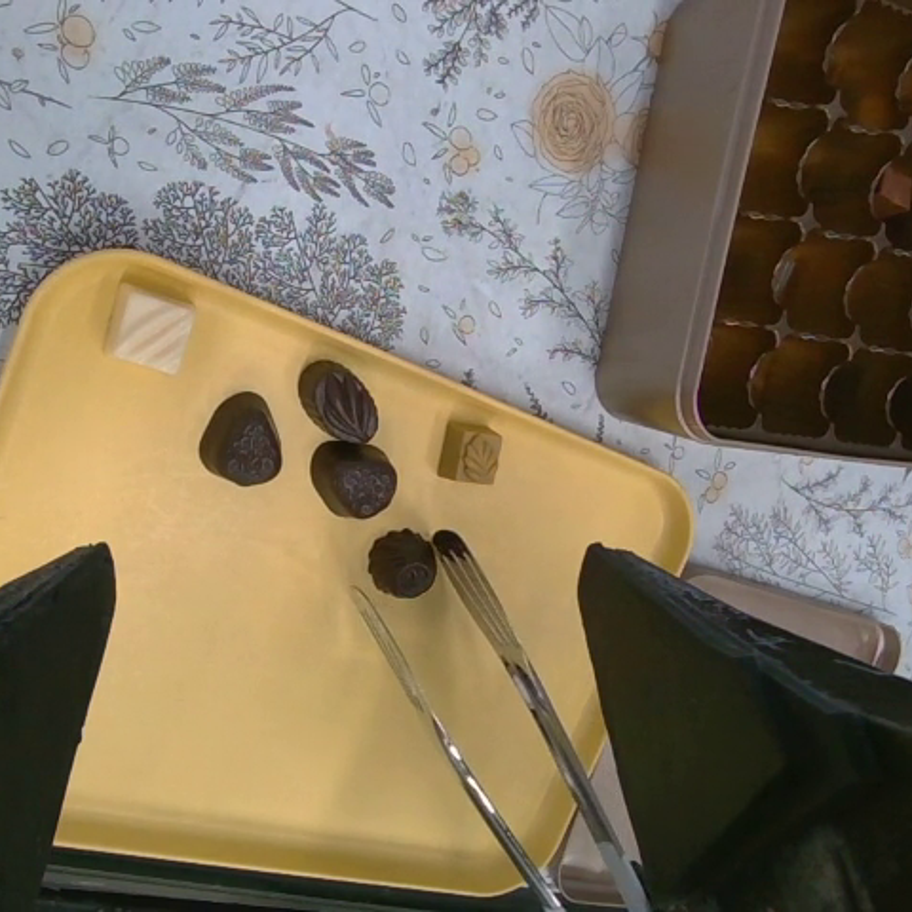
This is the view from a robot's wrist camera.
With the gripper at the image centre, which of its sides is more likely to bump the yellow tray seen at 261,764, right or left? left
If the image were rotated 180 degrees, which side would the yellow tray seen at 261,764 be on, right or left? right
